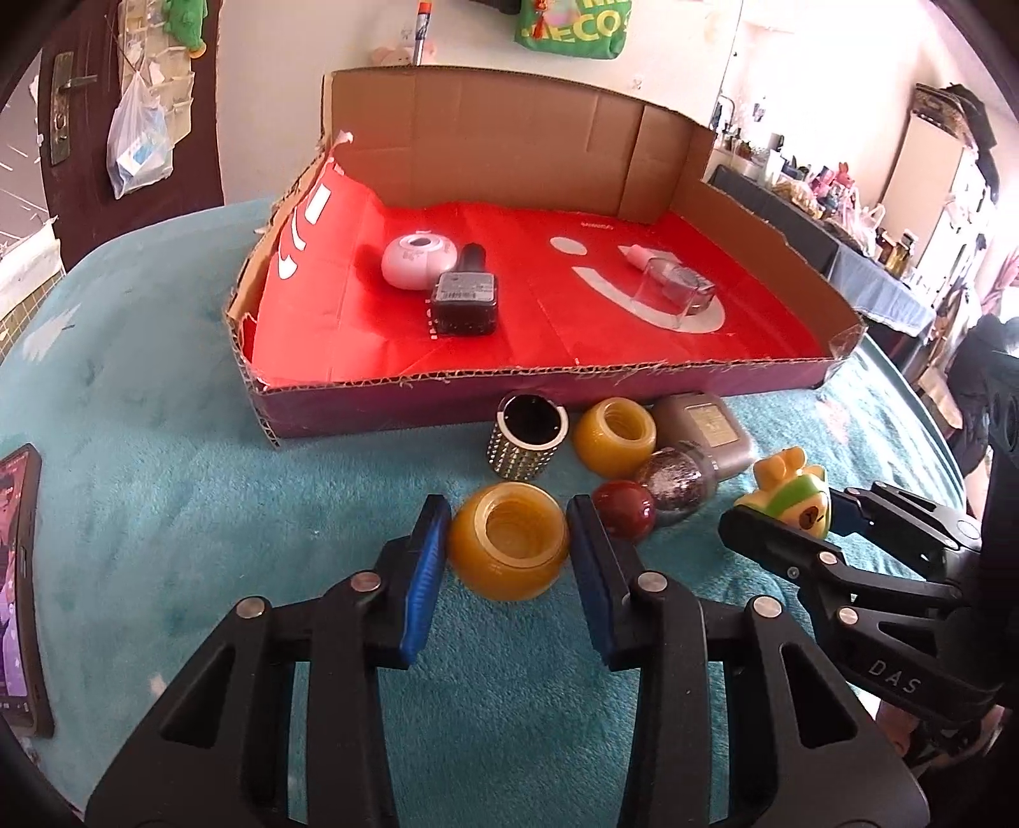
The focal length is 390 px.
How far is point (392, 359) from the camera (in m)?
0.183
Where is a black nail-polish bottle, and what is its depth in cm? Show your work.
Location: (463, 297)
Opposite edges: (432, 289), (497, 289)
Size in the image = 497 − 432 = 65 px
Real size ≈ 3.4 cm
Distance = focal length × real size / size in the image = 390 × 3.4 / 65 = 20.4 cm
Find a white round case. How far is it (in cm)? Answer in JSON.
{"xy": [418, 258], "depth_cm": 21.0}
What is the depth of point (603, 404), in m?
0.165
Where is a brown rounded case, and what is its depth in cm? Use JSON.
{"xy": [704, 424], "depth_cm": 16.8}
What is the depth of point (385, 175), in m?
0.291
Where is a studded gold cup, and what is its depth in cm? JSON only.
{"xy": [527, 440], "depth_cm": 13.9}
